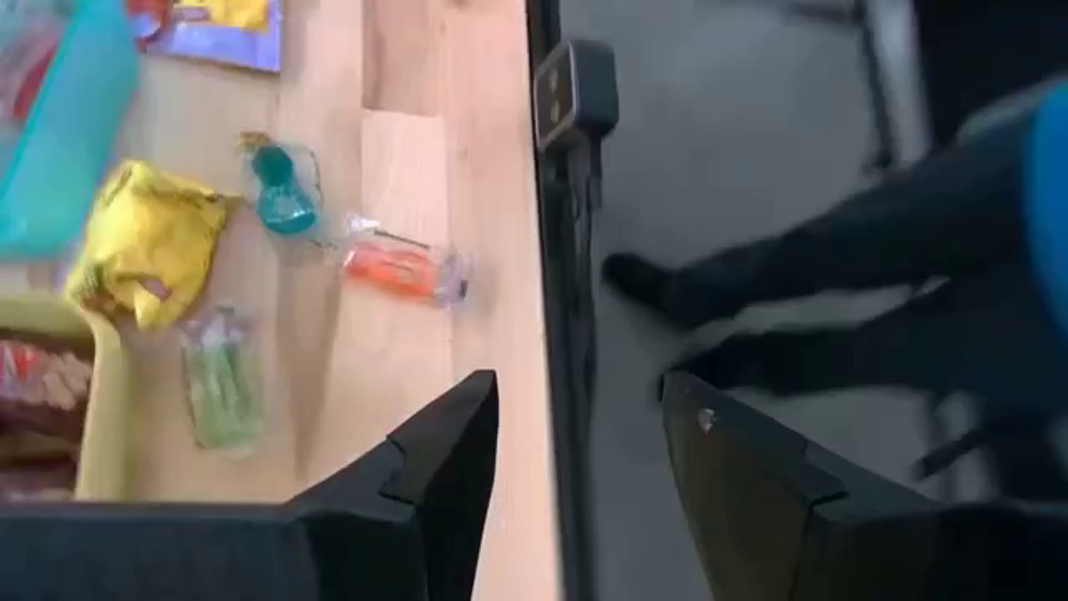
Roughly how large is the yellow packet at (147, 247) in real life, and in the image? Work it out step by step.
True span ~ 5.8 cm
Endpoints: (124, 308), (175, 178)
Span in the image = sqrt((175 - 124)**2 + (308 - 178)**2) = 140 px
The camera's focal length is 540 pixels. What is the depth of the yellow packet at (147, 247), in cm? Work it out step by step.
Distance from the camera = focal length * true span / span in the image = 540 * 5.8 / 140 = 22.4 cm
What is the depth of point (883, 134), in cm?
136.9
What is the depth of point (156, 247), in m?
0.22
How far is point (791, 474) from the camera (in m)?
0.07
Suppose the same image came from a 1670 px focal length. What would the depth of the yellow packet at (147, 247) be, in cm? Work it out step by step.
Distance from the camera = focal length * true span / span in the image = 1670 * 5.8 / 140 = 69.2 cm
